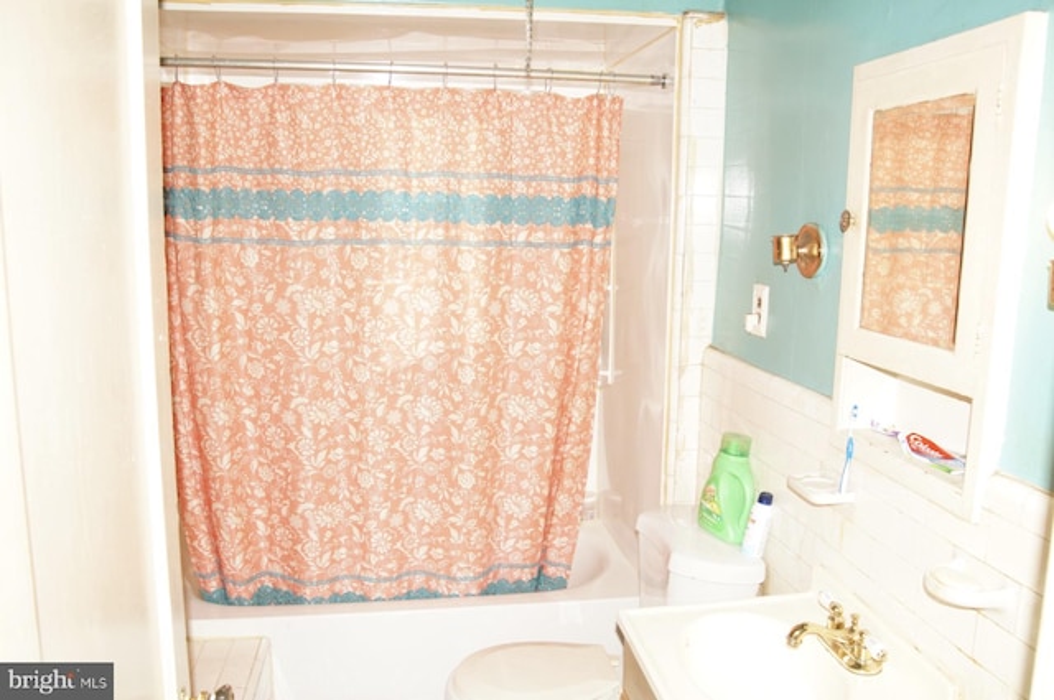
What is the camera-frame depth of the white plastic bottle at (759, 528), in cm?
199.5
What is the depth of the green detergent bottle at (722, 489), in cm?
212.1
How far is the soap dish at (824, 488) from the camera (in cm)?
168.7
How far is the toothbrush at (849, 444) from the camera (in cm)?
166.3
